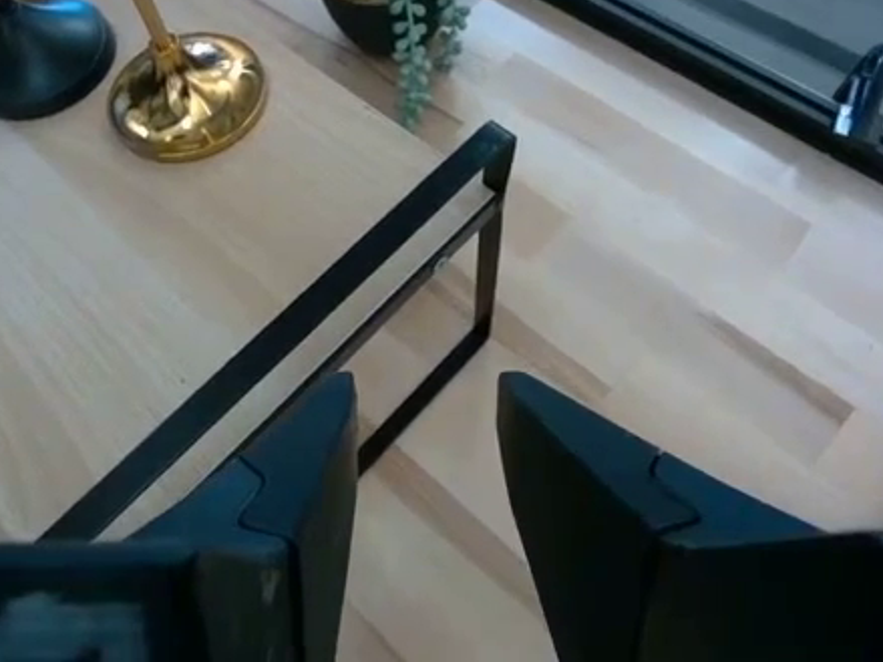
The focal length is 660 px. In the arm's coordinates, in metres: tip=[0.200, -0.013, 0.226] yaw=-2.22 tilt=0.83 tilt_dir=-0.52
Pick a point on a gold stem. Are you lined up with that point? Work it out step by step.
Gold stem: pixel (165, 41)
Spot straight below the gripper: (468, 545)
Error right in the picture ≈ -0.101 m
Error up in the picture ≈ 0.166 m
Picture right, in the arm's axes = (cos(yaw), sin(yaw)) = (cos(-2.22), sin(-2.22)) = (-0.605, -0.797)
Picture up, in the arm's axes = (-sin(yaw), cos(yaw)) = (0.797, -0.605)
Move = error right × picture right + error up × picture up = -0.101 × (-0.605, -0.797) + 0.166 × (0.797, -0.605) = (0.193, -0.020) m
New position = tip + move = (0.200, -0.013) + (0.193, -0.020) = (0.393, -0.033) m
Distance to move = √(0.193² + (-0.020)²) = 0.194 m
Lined up (within 0.02 m)? 0.194 ≥ 0.02, so no
